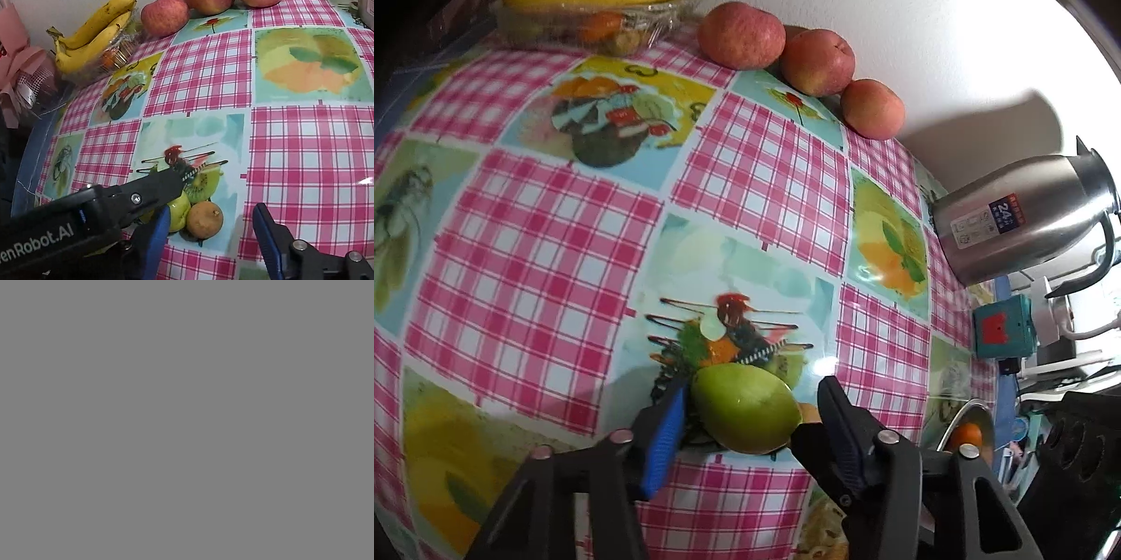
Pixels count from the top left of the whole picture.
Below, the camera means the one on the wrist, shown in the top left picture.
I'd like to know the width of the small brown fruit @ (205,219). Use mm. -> 26
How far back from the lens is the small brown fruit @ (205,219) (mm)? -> 128
